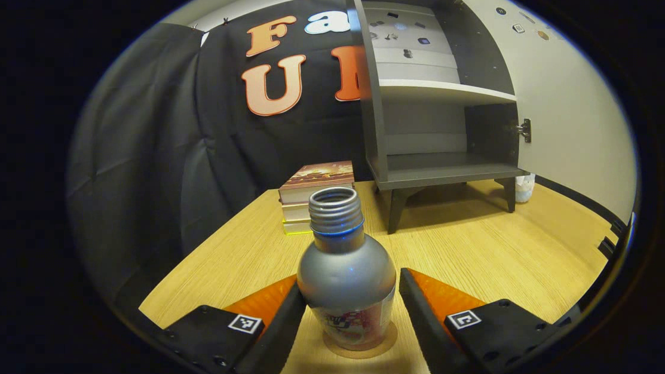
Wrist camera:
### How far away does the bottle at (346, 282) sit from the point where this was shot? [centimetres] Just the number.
10.0

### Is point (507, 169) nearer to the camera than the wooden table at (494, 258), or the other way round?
wooden table at (494, 258)

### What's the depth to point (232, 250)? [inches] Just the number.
15.3

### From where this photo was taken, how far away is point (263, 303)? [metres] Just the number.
0.094

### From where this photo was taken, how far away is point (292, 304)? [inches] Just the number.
3.9

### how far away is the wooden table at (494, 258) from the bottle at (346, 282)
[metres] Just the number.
0.316

